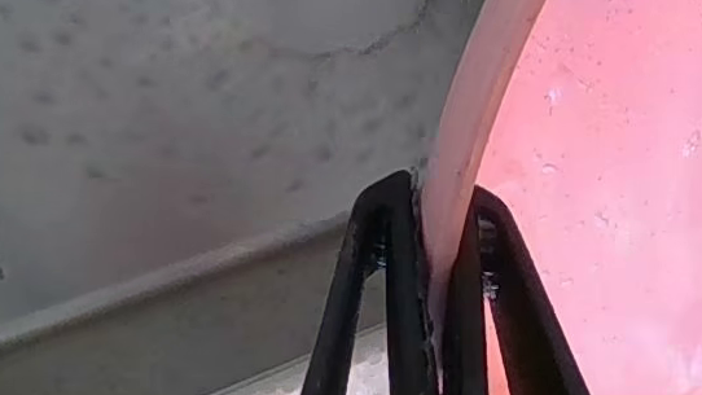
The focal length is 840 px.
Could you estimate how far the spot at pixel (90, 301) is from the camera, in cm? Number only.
44.2

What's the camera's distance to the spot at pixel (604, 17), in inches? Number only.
5.4

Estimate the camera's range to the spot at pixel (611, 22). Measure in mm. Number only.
139

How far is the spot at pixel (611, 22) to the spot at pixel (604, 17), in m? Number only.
0.002

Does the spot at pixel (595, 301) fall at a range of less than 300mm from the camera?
Yes.

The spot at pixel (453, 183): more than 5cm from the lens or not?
Yes.

